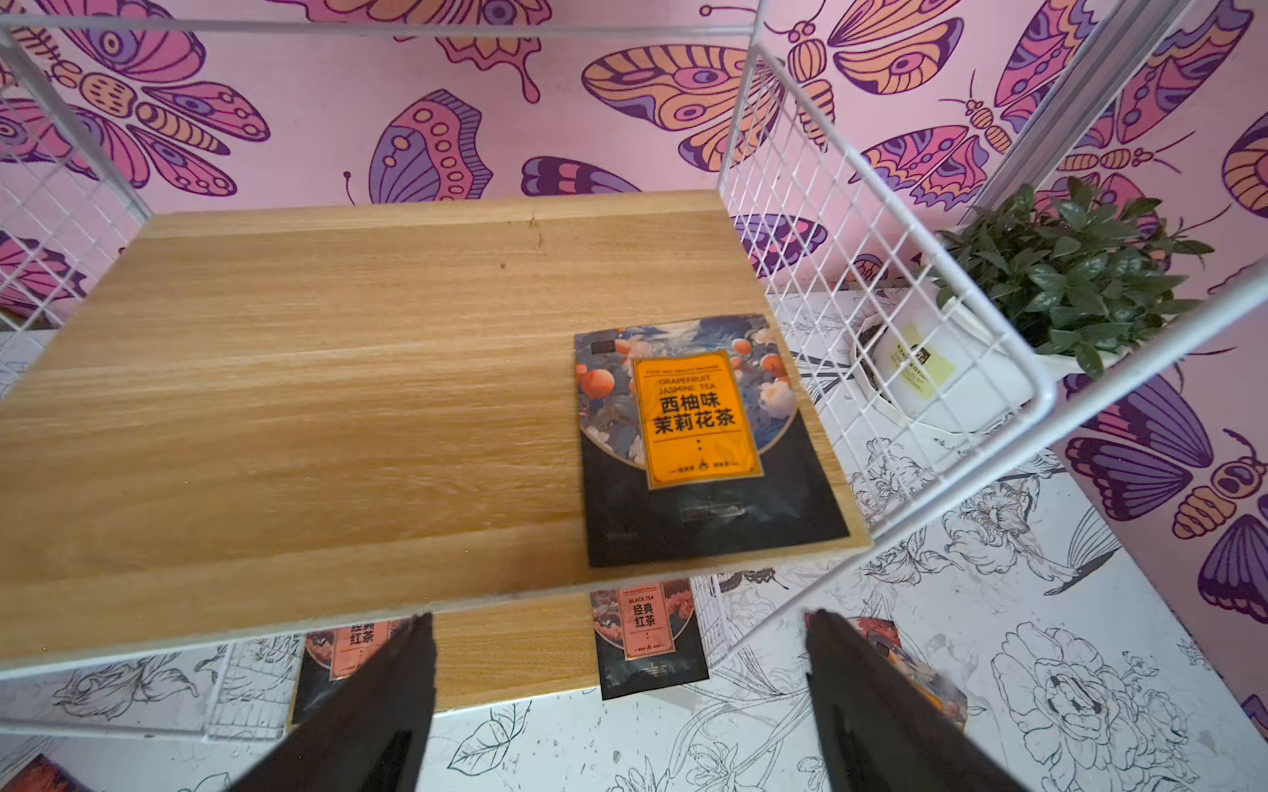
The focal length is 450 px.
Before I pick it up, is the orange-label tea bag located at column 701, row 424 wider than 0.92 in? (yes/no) Yes
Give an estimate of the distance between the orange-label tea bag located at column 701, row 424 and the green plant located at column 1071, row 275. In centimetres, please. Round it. 35 cm
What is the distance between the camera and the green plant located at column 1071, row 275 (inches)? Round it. 13 in
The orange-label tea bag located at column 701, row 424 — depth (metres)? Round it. 0.16 m
